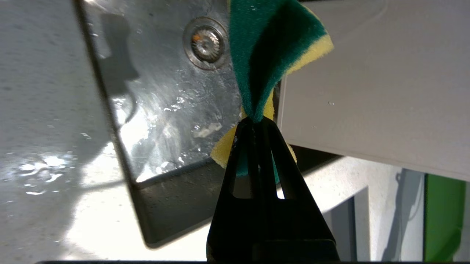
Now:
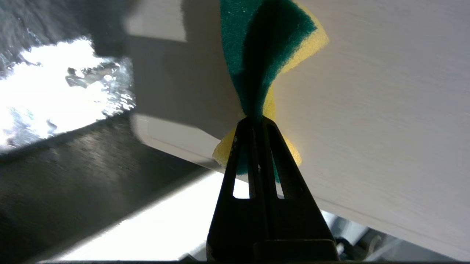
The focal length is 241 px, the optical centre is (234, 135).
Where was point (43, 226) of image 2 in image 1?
[199, 209]
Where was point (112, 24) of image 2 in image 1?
[221, 99]
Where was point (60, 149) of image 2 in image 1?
[187, 174]
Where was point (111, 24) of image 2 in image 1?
[221, 99]
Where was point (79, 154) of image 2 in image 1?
[202, 176]
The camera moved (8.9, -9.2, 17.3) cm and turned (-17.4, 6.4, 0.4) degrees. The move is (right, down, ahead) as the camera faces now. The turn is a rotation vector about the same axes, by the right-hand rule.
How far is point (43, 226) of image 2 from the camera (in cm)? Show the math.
Match in image 1: (199, 209)
Lens distortion: small
With the camera's turn undone = (199, 209) rotated by (17.4, -6.4, -0.4) degrees = (173, 135)
Parallax in x = 173 - 43 = 130 px
Pixels from centre = 173 - 234 = -61 px
Depth = (focal length · move right - pixels from centre · move ahead) / parallax = (241 · 8.9 - (-61) · 17.3) / 130 = (2144.9 - (-1055.3)) / 130 = 3200.2 / 130 = 24.6 cm
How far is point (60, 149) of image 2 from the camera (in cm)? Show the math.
Match in image 1: (187, 174)
Lens distortion: small
With the camera's turn undone = (187, 174) rotated by (17.4, -6.4, -0.4) degrees = (158, 101)
Parallax in x = 158 - 60 = 98 px
Pixels from centre = 158 - 234 = -76 px
Depth = (focal length · move right - pixels from centre · move ahead) / parallax = (241 · 8.9 - (-76) · 17.3) / 98 = (2144.9 - (-1314.8)) / 98 = 3459.7 / 98 = 35.3 cm
